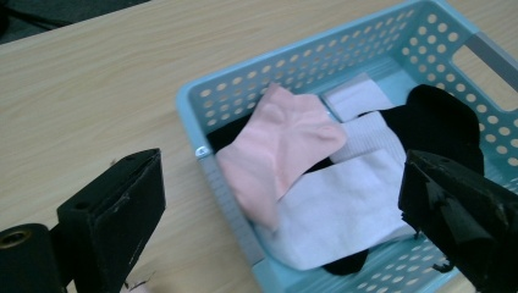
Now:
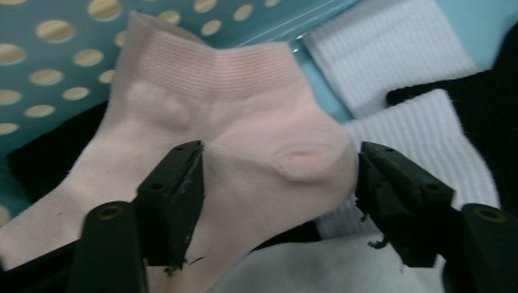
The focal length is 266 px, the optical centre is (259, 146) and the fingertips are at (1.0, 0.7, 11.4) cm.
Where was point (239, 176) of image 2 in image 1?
[302, 138]
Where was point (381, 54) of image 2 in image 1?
[354, 102]
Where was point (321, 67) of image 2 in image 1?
[329, 107]
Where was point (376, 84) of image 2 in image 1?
[353, 112]
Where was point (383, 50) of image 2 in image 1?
[355, 100]
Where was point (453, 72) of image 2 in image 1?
[385, 108]
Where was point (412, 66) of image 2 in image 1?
[367, 106]
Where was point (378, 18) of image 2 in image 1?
[351, 88]
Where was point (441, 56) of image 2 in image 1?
[379, 103]
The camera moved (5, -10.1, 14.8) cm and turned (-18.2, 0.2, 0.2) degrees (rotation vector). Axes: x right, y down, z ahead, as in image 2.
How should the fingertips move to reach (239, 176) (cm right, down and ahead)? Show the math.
Same point in image 1: (302, 138)
Lens distortion: small
With the camera's turn undone = (302, 138) rotated by (18.2, -0.2, -0.2) degrees = (304, 49)
Parallax in y = 49 − 176 = -127 px
Pixels from centre = 49 − 146 = -97 px
Depth = (focal length × move down − pixels from centre × move ahead) / parallax = (266 × (-10.1) − (-97) × 14.8) / (-127) = (-2686.6 − (-1435.6)) / (-127) = -1251 / (-127) = 9.9 cm
Right of the camera = (x − centre x) × depth / focal length = (239 − 259) × 9.9 / 266 = -0.7 cm
Down from the camera = (y − centre y) × depth / focal length = (176 − 146) × 9.9 / 266 = 1.1 cm
From the fingertips = (right, down, depth) − fingertips = (-0.7, 1.1, 9.9) − (1.0, 0.7, 11.4) = (-1.7, 0.4, -1.5) cm
If I closed now, would that point be between the fingertips? yes
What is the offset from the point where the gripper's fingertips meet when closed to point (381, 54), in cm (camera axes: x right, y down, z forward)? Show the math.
Same point in image 1: (354, 102)
Lens distortion: small
With the camera's turn undone = (354, 102) rotated by (18.2, -0.2, -0.2) degrees = (363, 7)
Parallax in y = 7 − 54 = -47 px
Pixels from centre = 7 − 146 = -139 px
Depth = (focal length × move down − pixels from centre × move ahead) / parallax = (266 × (-10.1) − (-139) × 14.8) / (-47) = (-2686.6 − (-2057.2)) / (-47) = -629.4 / (-47) = 13.4 cm
Right of the camera = (x − centre x) × depth / focal length = (381 − 259) × 13.4 / 266 = 6.1 cm
Down from the camera = (y − centre y) × depth / focal length = (54 − 146) × 13.4 / 266 = -4.6 cm
From the fingertips = (right, down, depth) − fingertips = (6.1, -4.6, 13.4) − (1.0, 0.7, 11.4) = (5.1, -5.3, 2.0) cm
If I closed now, would that point be between the fingertips? no
